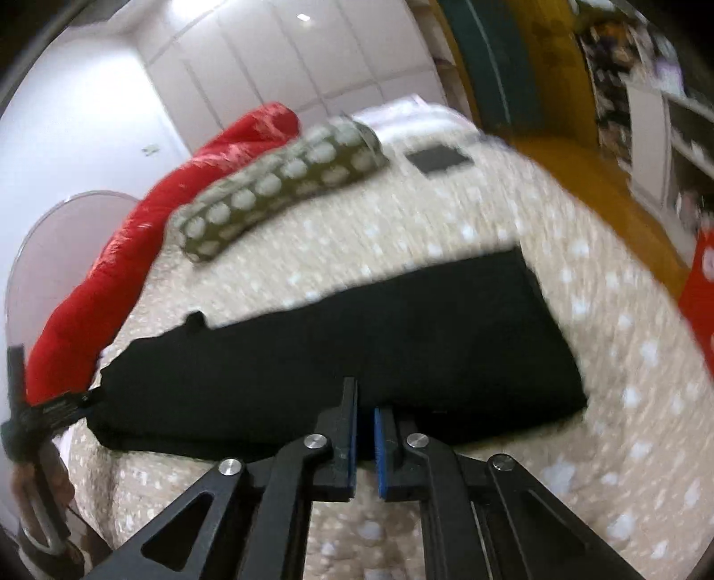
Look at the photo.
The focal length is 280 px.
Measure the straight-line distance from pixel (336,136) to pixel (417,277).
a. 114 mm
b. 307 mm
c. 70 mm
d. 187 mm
b
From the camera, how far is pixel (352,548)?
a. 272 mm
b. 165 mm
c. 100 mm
c
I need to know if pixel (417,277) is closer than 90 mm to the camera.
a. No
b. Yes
a
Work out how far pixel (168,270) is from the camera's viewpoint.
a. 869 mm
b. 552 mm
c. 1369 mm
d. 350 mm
b
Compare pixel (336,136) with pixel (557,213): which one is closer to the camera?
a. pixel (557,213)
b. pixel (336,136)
a
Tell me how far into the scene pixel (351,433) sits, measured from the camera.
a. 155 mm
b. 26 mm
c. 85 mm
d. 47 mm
c
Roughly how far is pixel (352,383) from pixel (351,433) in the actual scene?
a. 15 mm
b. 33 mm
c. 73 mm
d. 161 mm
b
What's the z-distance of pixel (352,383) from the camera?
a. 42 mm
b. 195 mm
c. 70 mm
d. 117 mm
d
